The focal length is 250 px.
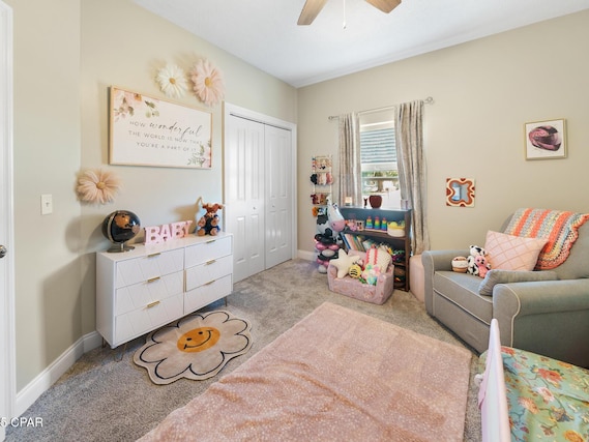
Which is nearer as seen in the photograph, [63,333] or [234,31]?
[63,333]

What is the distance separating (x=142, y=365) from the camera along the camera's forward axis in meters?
1.68

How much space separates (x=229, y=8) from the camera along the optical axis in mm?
2168

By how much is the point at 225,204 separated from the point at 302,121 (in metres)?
1.86

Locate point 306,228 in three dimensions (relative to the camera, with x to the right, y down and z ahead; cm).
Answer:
(20, 11, 393)

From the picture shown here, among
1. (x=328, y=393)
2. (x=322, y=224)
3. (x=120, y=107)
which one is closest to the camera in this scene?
(x=328, y=393)

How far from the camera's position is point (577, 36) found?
2.14 m

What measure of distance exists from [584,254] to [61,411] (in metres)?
3.27

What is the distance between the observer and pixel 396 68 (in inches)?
118

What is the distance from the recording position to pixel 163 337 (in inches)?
78.2

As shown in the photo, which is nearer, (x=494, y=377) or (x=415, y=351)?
(x=494, y=377)

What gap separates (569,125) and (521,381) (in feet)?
8.02

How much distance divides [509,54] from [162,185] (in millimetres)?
3517

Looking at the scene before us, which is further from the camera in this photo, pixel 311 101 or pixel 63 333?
pixel 311 101

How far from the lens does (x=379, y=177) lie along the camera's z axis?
3.25 metres

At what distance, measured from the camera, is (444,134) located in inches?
109

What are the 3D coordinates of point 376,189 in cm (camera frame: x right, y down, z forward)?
(107, -40, 328)

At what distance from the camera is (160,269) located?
1933mm

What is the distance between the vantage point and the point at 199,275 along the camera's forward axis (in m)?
2.22

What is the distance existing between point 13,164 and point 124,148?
77cm

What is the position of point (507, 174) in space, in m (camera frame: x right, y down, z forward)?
(2.13, -0.46, 2.47)

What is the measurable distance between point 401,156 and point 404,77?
0.94m

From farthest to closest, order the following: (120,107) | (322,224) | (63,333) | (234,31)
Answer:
(322,224) → (234,31) → (120,107) → (63,333)
